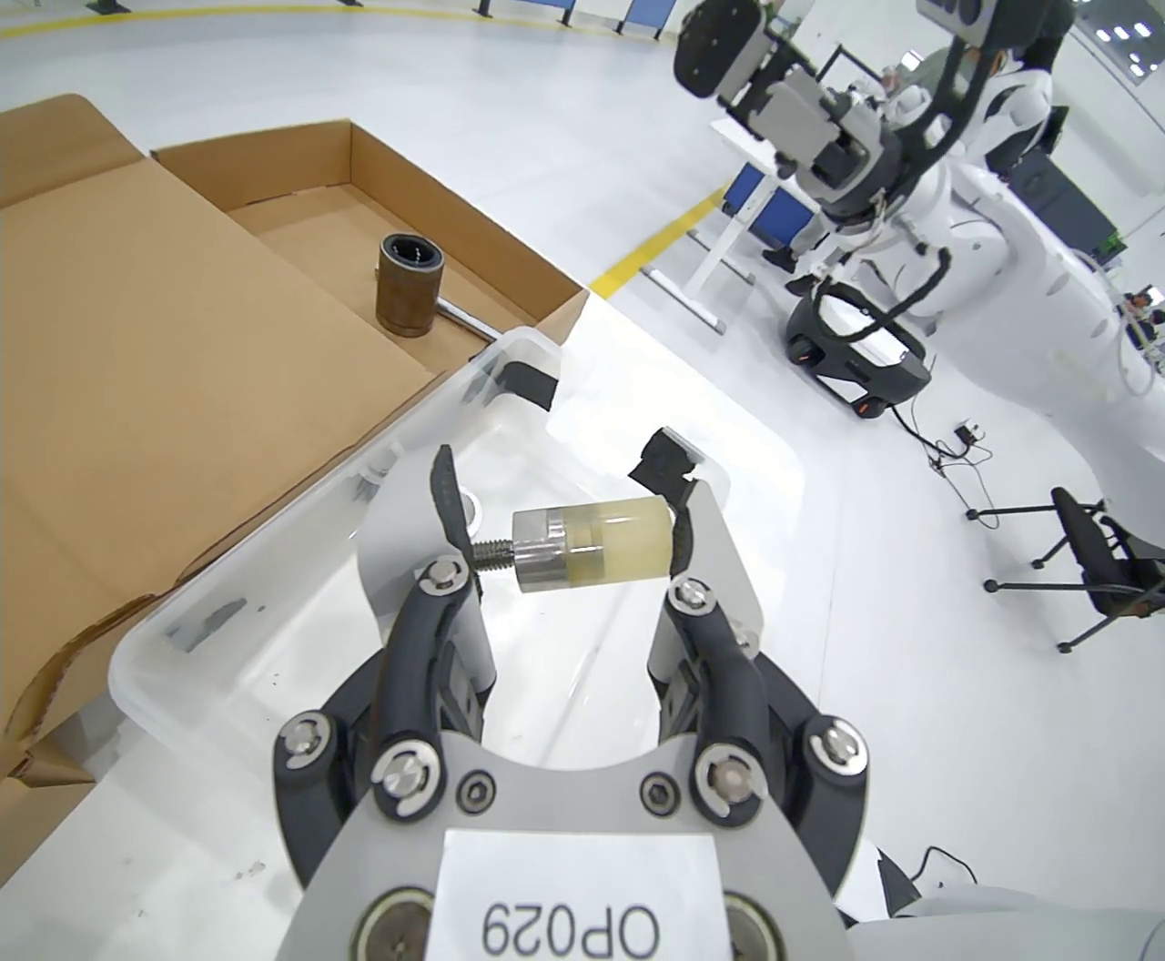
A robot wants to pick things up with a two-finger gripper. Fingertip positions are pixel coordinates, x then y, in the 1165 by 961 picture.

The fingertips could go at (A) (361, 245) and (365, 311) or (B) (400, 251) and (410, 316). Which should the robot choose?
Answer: B

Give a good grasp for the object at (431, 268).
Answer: [[364, 270], [451, 294]]

